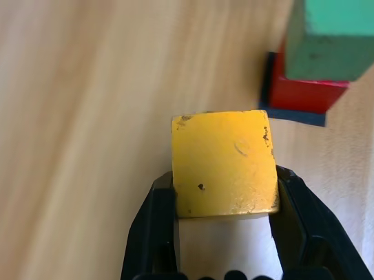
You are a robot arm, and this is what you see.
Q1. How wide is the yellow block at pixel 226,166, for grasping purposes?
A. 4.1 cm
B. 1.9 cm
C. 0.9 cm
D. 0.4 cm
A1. A

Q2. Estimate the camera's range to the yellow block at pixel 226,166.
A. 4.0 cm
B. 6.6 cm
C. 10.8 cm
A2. C

